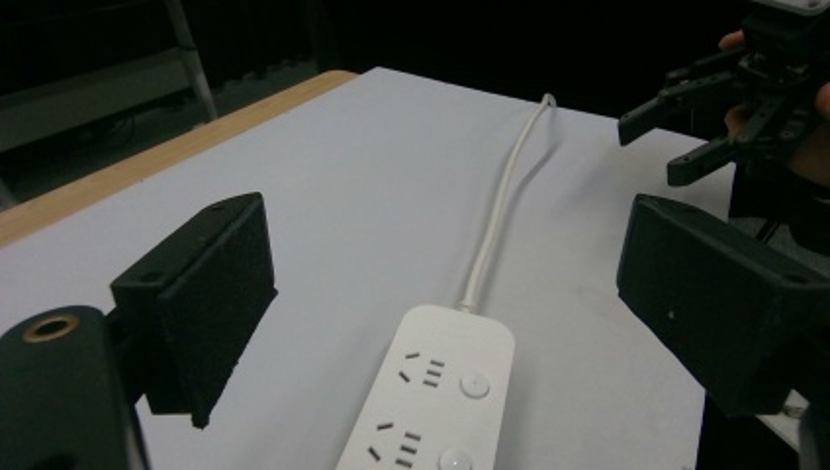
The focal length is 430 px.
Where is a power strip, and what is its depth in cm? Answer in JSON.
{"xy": [427, 425], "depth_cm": 20.6}
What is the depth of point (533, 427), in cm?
23.5
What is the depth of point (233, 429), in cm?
23.7
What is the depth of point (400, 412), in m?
0.21
